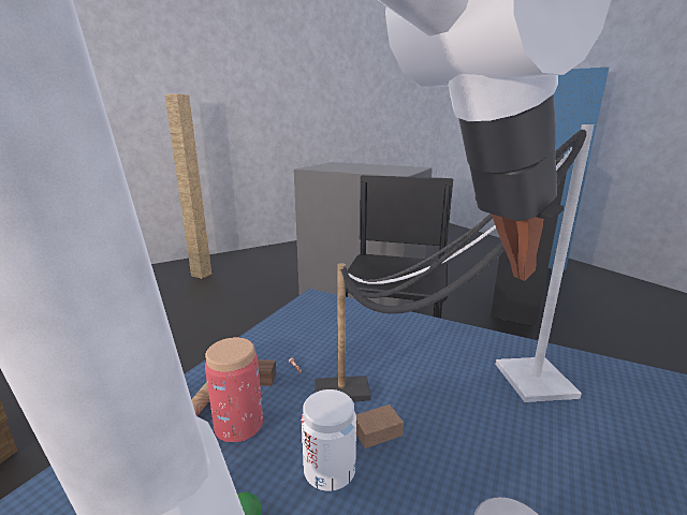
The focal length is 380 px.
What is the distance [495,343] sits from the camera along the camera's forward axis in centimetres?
80.4

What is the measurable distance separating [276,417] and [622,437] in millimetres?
525

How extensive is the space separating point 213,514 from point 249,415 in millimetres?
317

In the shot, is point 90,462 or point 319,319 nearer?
point 90,462

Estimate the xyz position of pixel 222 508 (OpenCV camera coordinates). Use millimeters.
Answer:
(-80, 166, 251)

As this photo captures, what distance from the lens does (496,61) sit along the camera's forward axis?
0.817ft

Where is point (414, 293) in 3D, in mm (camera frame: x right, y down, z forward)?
(277, 140, 1470)

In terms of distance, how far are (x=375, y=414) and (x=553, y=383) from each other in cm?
32.9

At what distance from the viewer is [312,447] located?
0.46 m

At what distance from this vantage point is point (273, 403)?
63.3 centimetres

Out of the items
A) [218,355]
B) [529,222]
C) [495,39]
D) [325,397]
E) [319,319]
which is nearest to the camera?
[495,39]

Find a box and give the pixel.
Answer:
[378,426]

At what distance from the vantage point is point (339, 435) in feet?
1.49

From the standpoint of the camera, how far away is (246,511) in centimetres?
41.9

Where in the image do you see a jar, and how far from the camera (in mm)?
(329, 439), 450 mm

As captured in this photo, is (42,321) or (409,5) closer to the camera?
(42,321)

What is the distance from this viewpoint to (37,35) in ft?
0.49

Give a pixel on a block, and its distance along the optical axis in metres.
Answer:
(266, 371), 0.666 metres

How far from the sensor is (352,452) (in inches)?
18.85

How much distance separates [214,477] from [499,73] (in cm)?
35.0
